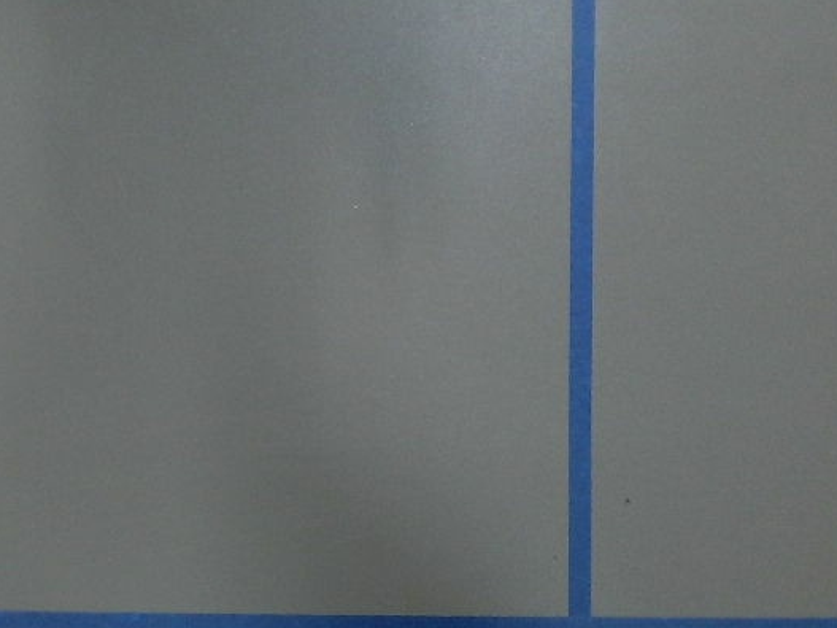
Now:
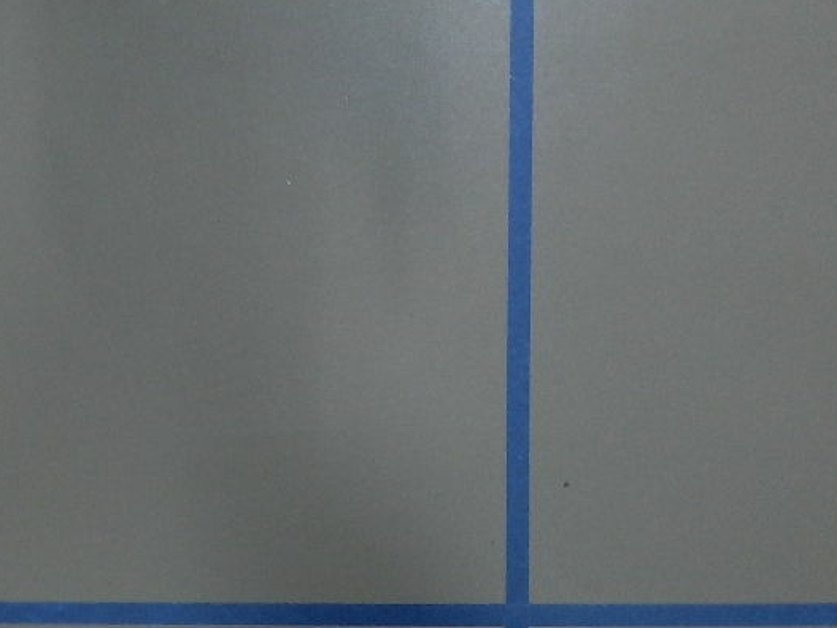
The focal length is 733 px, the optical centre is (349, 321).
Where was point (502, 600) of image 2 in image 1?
[565, 613]
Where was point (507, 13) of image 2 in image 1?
[568, 36]
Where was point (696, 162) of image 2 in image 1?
[757, 182]
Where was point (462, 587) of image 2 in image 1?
[526, 600]
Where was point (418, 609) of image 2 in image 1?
[482, 622]
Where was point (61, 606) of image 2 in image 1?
[132, 616]
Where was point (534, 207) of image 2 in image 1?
[596, 227]
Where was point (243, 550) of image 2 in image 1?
[310, 563]
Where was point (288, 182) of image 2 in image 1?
[353, 203]
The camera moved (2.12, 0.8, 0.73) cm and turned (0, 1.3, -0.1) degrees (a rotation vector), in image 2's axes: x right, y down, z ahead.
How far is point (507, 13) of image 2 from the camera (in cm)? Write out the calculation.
In image 1: (568, 36)
Lens distortion: small
Without the rotation = (568, 36) rotated by (0, -1.3, 0.1) degrees = (550, 38)
Disparity in x = 550 - 507 = 43 px
Pixels from centre = 550 - 349 = 201 px
Depth = (focal length * move right - pixels from centre * move ahead) / disparity = (733 * 2.12 - 201 * 0.73) / 43 = (1553.96 - 146.73) / 43 = 1407.23 / 43 = 32.7 cm
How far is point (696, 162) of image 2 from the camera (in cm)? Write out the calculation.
In image 1: (757, 182)
Lens distortion: small
Without the rotation = (757, 182) rotated by (0, -1.3, 0.1) degrees = (736, 184)
Disparity in x = 736 - 696 = 40 px
Pixels from centre = 736 - 349 = 387 px
Depth = (focal length * move right - pixels from centre * move ahead) / disparity = (733 * 2.12 - 387 * 0.73) / 40 = (1553.96 - 282.51) / 40 = 1271.45 / 40 = 31.8 cm
